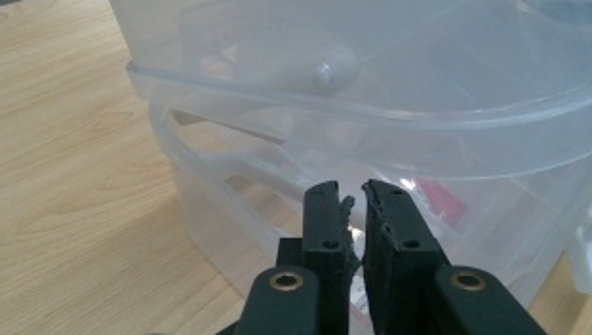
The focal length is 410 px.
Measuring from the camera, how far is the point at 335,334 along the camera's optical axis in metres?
0.078

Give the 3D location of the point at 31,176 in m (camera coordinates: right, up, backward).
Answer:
(-0.179, -0.006, -0.284)

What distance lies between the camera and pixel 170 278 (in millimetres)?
251

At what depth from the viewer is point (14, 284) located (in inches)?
9.33

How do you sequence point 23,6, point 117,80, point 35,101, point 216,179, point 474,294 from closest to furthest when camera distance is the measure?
point 474,294 < point 216,179 < point 35,101 < point 117,80 < point 23,6

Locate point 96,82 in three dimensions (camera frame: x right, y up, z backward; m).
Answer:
(-0.164, 0.069, -0.350)

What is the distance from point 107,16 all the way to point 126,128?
152 millimetres

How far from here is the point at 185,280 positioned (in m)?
0.252

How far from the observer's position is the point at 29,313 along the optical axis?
229 millimetres

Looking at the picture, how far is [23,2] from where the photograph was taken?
0.405m

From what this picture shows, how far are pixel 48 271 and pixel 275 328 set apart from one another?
0.236m

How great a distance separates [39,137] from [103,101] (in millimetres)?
55

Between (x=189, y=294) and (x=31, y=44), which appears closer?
(x=189, y=294)

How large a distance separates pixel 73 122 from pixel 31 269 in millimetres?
120

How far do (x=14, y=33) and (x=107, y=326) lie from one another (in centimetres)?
28.9

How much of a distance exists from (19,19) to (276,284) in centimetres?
42.9

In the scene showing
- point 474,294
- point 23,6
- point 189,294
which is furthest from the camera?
point 23,6

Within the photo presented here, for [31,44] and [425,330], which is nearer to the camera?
[425,330]

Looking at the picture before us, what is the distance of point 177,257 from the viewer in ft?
0.854

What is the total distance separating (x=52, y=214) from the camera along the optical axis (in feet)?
0.881

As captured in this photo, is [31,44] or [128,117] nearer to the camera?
[128,117]

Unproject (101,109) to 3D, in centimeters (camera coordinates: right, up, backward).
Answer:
(-15.1, 4.5, -33.1)

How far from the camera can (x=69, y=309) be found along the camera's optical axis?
0.232 metres
